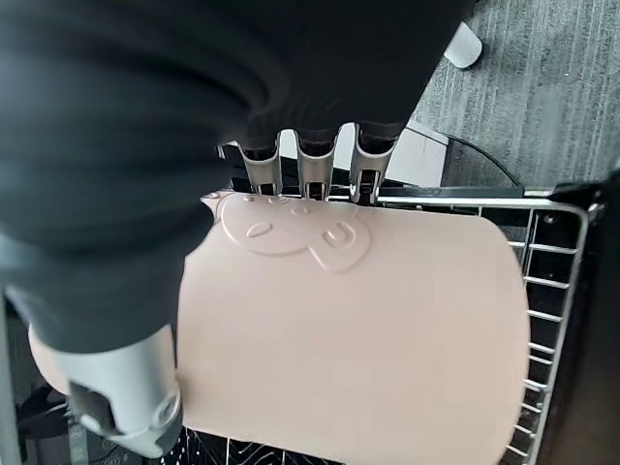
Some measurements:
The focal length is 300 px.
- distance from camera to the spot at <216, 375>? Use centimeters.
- ~9.4cm.
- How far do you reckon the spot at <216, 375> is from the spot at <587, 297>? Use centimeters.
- ~22.1cm.
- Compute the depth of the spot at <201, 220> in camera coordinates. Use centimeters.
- ~6.6cm.
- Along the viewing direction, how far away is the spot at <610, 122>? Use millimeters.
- ~556mm.
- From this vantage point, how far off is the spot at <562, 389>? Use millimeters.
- ~196mm.
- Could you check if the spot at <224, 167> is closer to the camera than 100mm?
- Yes.
